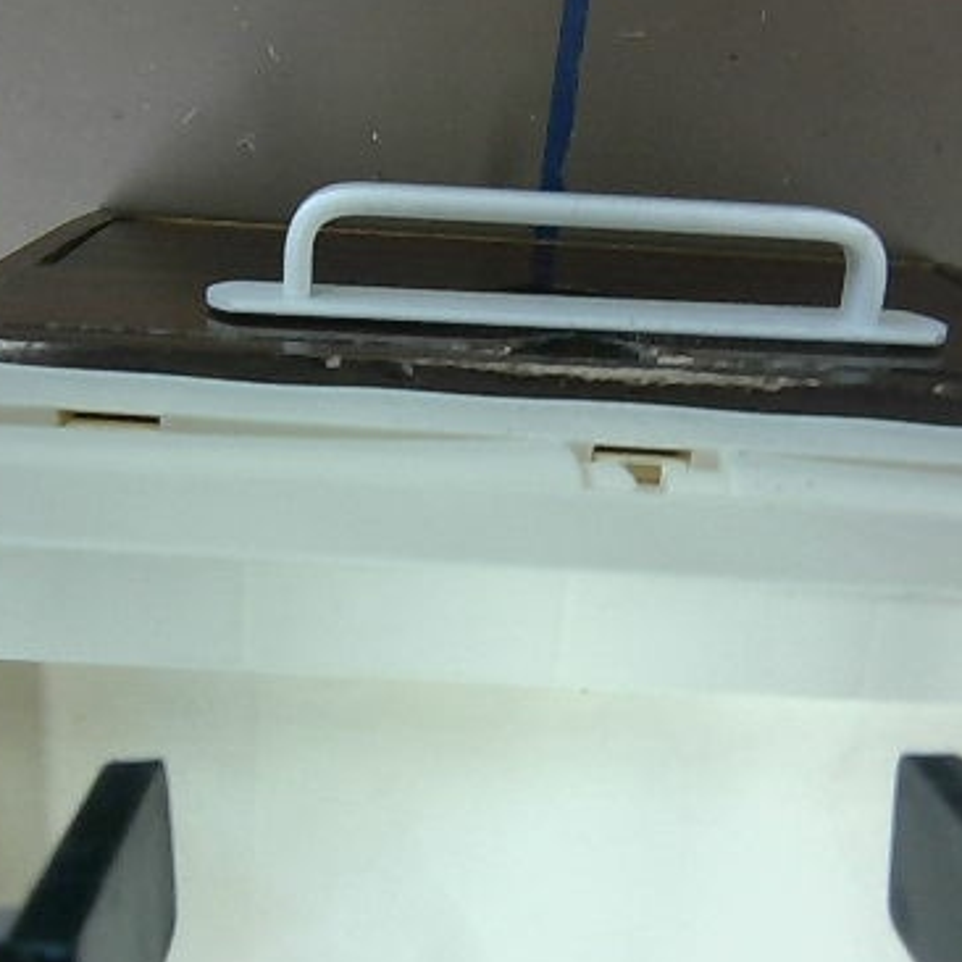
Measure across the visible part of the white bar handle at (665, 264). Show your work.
True span ≈ 16.3 cm
Edges: (284, 247), (885, 274)
Apparent span = √((885 − 284)² + (274 − 247)²) = 602 px
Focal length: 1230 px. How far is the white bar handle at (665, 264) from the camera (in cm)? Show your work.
Depth = focal length × true span / apparent span = 1230 × 16.3 / 602 = 33.3 cm
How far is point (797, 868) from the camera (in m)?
0.305
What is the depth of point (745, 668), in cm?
21.3
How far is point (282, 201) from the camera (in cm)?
49.3
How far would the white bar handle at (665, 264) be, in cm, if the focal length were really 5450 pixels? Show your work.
Depth = focal length × true span / apparent span = 5450 × 16.3 / 602 = 147.6 cm
